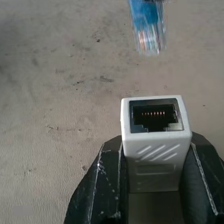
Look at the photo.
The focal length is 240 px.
Longest visible extent of the white coupler at <154, 142> (cm)? Digits only.
3.5
Is the breadth of the white coupler at <154, 142> smaller than 5 centimetres?
yes
Depth to the white coupler at <154, 142>, please. (in cm) Digits only.
7.2
